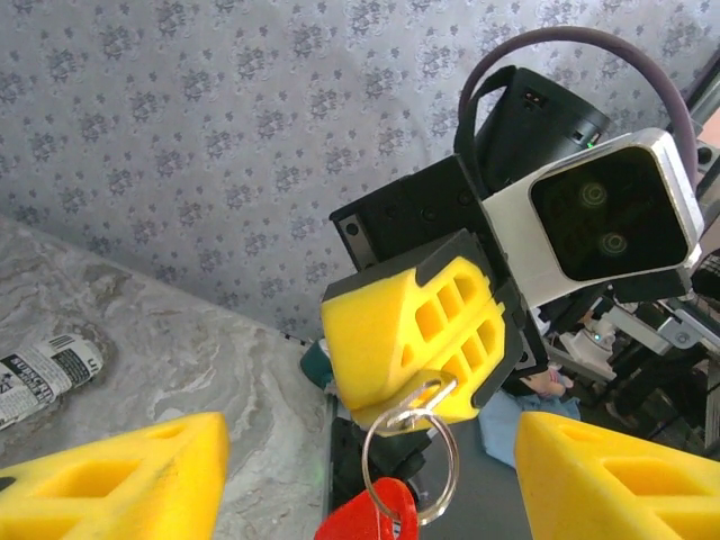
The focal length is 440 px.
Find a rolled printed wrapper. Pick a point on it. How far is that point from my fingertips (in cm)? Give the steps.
Where the fingertips would meet: at (371, 436), depth ~ 9.3 cm
Rolled printed wrapper: at (45, 377), depth ~ 44.1 cm
Ahead = object depth - fingertip depth = 44.1 - 9.3 = 34.8 cm
Right of the fingertips ~ -32.5 cm
Down from the fingertips ~ 7.3 cm
Total distance = sqrt(ahead**2 + right**2 + down**2) = sqrt(34.8**2 + (-32.5)**2 + 7.3**2) = 48.2 cm
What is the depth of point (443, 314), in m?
0.135
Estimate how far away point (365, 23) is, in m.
0.610
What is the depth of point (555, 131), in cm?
21.5
